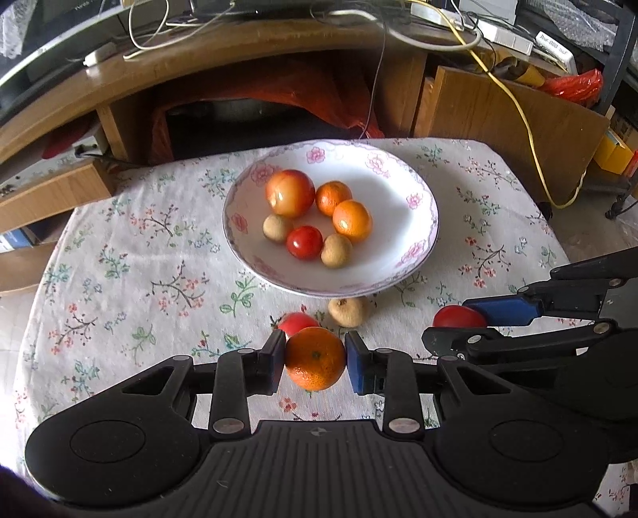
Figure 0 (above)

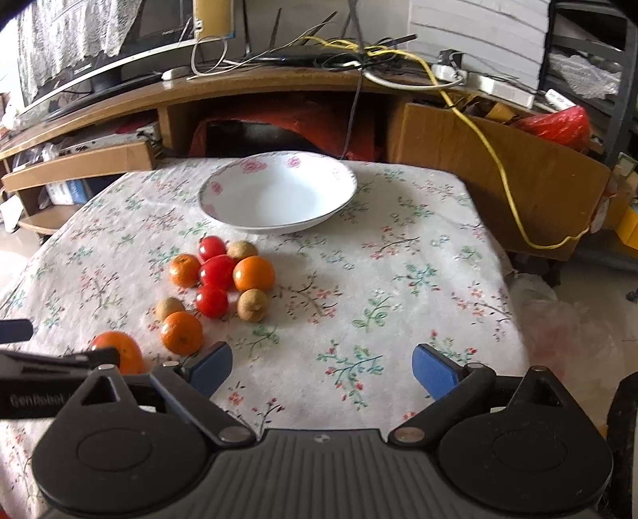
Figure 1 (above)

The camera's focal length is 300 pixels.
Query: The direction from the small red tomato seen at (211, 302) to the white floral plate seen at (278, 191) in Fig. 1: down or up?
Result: up
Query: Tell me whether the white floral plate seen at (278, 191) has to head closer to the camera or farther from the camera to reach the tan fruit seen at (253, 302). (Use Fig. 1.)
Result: closer
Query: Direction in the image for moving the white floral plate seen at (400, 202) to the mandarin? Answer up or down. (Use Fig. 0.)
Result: down
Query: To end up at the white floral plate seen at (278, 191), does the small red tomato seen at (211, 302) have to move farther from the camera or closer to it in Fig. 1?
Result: farther
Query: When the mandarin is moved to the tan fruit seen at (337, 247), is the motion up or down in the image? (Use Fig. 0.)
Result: up
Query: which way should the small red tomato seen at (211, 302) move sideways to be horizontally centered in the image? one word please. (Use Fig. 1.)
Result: right
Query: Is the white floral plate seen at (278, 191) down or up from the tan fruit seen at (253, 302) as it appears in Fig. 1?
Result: up
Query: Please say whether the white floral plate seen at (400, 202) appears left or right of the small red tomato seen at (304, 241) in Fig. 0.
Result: right
